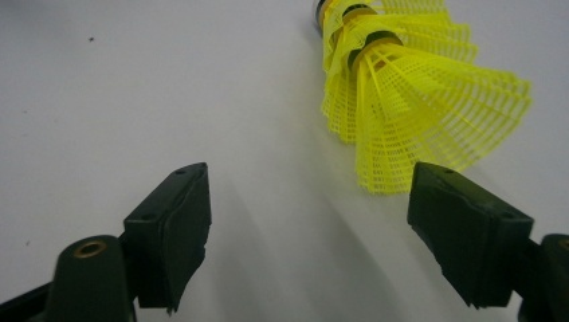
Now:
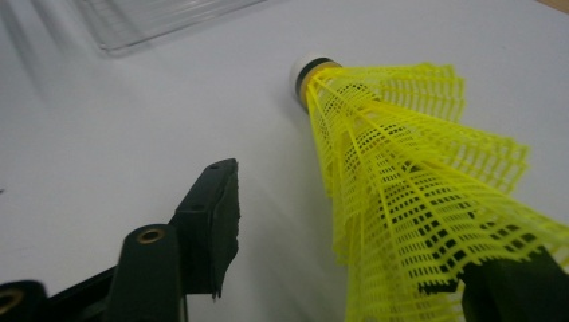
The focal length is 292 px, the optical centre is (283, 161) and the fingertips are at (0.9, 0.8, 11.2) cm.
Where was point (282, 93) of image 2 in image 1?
[306, 15]
